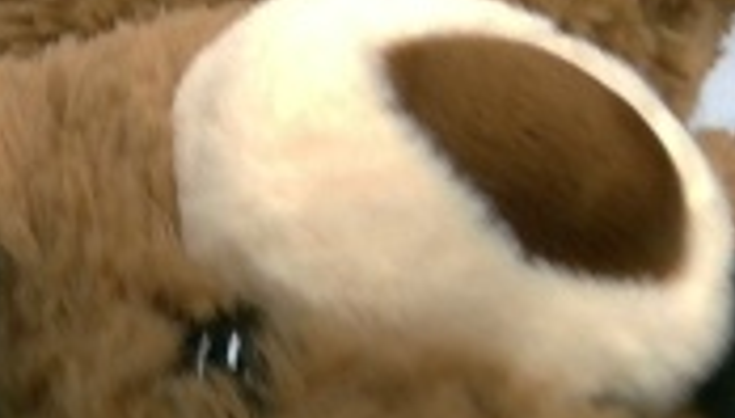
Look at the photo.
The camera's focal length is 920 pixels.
Quick one: how much further out is the spot at (61, 23) than the cream muzzle at (454, 183)? Roughly is fine.

8 centimeters

Quick one: how much further out is the spot at (23, 40) than the spot at (230, 192)? Roughly is fine.

8 centimeters

Estimate depth: the spot at (335, 344). Roughly is fine.

9 centimeters

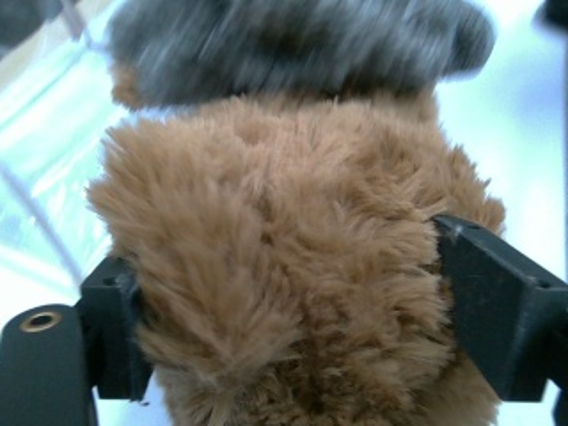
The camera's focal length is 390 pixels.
Quick one: how much further out is the spot at (528, 27) than the brown plush at (276, 267)? Roughly is fine.

31 centimeters

Quick one: how much further out is the spot at (371, 23) than the spot at (334, 334)? Roughly is fine.

6 centimeters

Estimate depth: the spot at (398, 126). Roughly is fine.

13 centimeters

